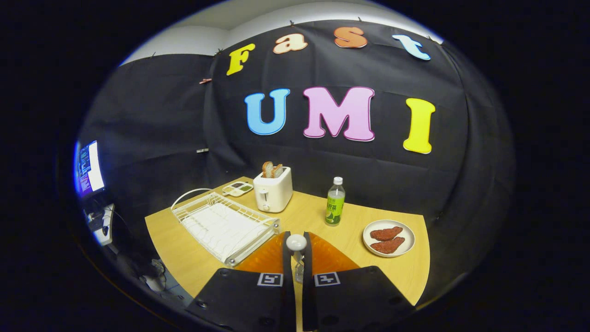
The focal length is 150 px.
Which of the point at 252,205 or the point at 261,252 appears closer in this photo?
the point at 261,252

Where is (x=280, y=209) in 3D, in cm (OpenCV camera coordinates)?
(-7.6, 17.9, 62.0)

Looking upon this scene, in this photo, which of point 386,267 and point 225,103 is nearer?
point 386,267

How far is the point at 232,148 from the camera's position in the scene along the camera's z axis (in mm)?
1001

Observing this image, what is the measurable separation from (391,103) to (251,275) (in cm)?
77.4

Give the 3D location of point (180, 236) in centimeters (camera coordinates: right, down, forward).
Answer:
(-46.8, 29.2, 40.4)

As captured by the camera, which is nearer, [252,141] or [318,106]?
[318,106]

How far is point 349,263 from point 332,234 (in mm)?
452

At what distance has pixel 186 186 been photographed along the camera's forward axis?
3.051 ft

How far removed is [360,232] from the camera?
0.477 meters

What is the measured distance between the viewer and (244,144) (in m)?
0.928

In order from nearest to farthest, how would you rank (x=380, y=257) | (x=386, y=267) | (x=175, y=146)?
(x=386, y=267), (x=380, y=257), (x=175, y=146)

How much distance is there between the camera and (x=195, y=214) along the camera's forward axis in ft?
1.791

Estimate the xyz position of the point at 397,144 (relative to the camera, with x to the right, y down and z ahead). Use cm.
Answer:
(45.5, -14.9, 57.9)

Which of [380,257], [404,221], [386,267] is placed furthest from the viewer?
[404,221]

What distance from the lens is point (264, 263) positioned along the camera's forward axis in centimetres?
8.3

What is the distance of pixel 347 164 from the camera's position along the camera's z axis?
2.313 feet

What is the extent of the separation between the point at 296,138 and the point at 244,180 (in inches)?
18.70

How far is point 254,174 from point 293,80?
71.2 centimetres

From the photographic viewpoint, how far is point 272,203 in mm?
596

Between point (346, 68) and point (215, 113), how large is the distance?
0.980m

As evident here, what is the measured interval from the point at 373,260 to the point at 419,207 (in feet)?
1.702

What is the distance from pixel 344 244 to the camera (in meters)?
0.425
